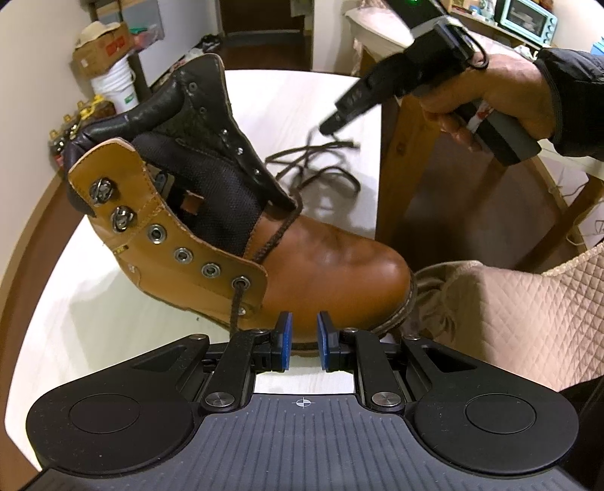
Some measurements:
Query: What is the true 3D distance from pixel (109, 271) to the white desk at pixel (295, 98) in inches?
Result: 16.0 inches
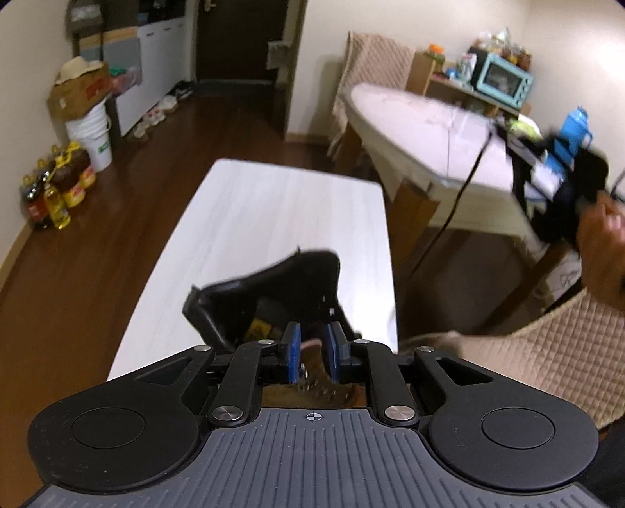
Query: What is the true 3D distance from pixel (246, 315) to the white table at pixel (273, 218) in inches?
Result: 12.1 inches
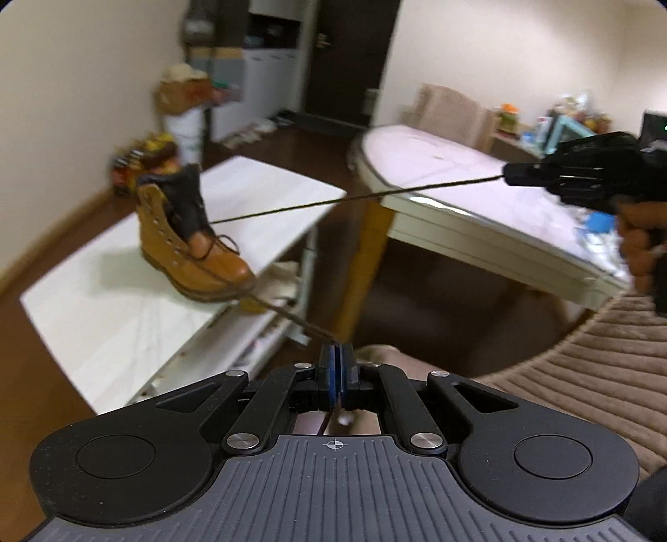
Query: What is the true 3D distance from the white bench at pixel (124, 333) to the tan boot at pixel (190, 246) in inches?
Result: 7.5 inches
